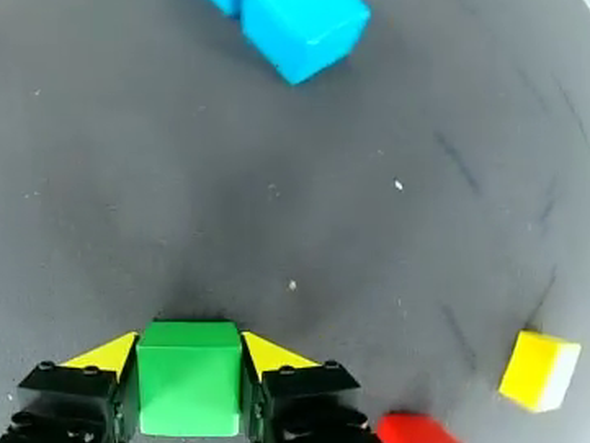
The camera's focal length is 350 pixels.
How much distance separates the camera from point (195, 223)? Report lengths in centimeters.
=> I'd say 11.4 cm.
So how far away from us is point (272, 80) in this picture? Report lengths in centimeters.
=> Maybe 12.0 cm.
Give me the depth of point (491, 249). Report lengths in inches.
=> Roughly 5.5 in from the viewpoint.
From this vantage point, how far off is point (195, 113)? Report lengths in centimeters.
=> Looks like 11.4 cm.
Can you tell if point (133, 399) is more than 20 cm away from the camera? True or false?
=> false
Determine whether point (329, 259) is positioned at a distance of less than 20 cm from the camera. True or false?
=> true
